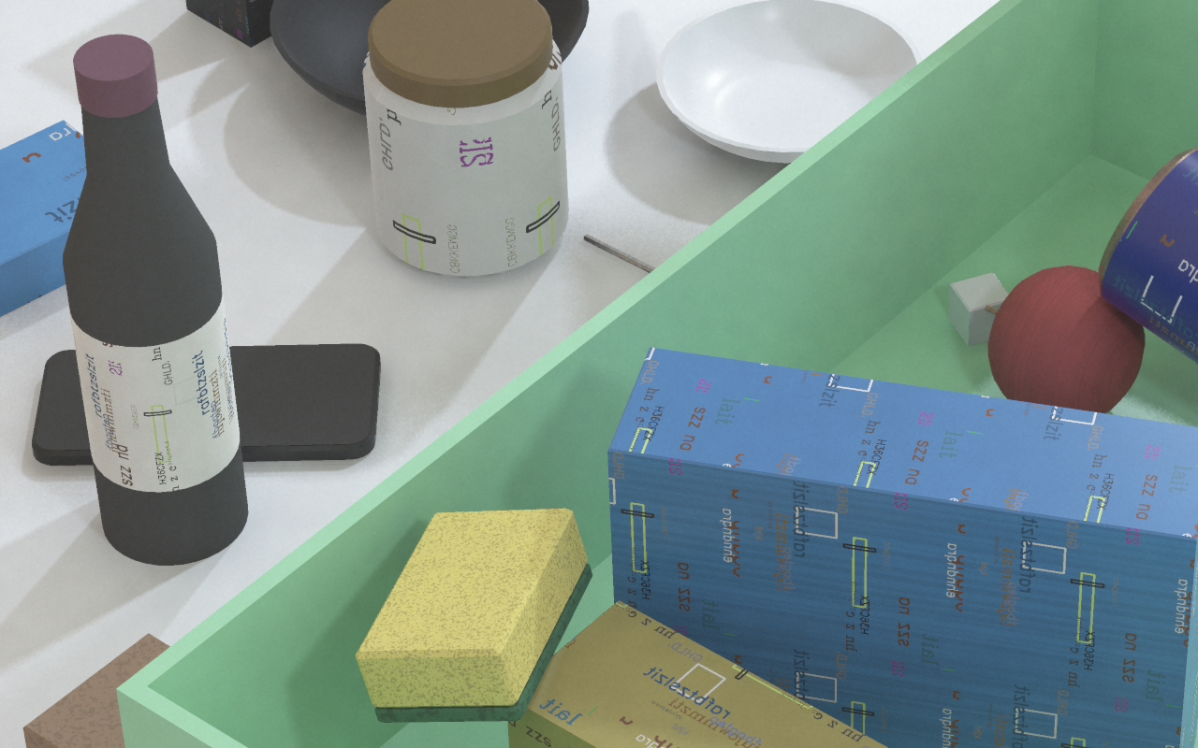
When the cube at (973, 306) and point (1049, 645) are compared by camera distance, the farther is the cube at (973, 306).
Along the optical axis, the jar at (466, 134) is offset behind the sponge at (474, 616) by 29 centimeters.
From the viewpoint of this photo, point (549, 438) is 156 centimeters away.
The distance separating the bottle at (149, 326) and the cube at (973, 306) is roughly 37 centimeters.
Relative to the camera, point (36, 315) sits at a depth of 177 centimeters.
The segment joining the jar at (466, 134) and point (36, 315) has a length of 21 centimeters.
